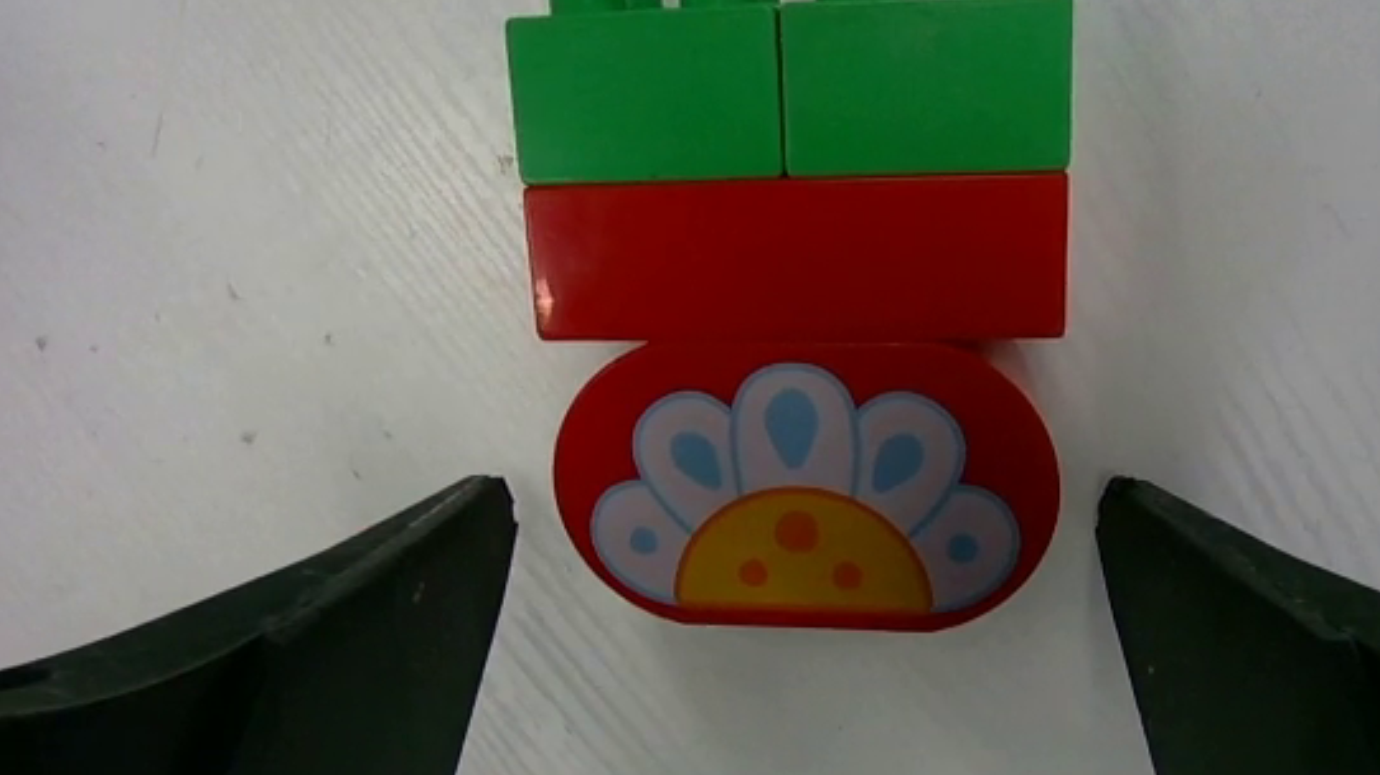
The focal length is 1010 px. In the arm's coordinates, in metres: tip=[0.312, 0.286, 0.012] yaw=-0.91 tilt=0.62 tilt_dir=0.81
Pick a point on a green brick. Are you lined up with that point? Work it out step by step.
Green brick: pixel (918, 82)
Where the gripper would land if lowered straight down: (799, 499)
Offset right in the image ≈ 0.018 m
Offset up in the image ≈ 0.059 m
Image right, in the arm's axes = (cos(yaw), sin(yaw)) = (cos(-0.91), sin(-0.91)) = (0.614, -0.790)
Image up, in the arm's axes = (-sin(yaw), cos(yaw)) = (0.790, 0.614)
Move = offset right * image right + offset up * image up = 0.018 * (0.614, -0.790) + 0.059 * (0.790, 0.614) = (0.058, 0.022) m
New position = tip + move = (0.312, 0.286) + (0.058, 0.022) = (0.370, 0.308) m
Length of the move = sqrt(0.058^2 + 0.022^2) = 0.062 m
Lined up (within 0.02 m)? 0.062 >= 0.02, so no
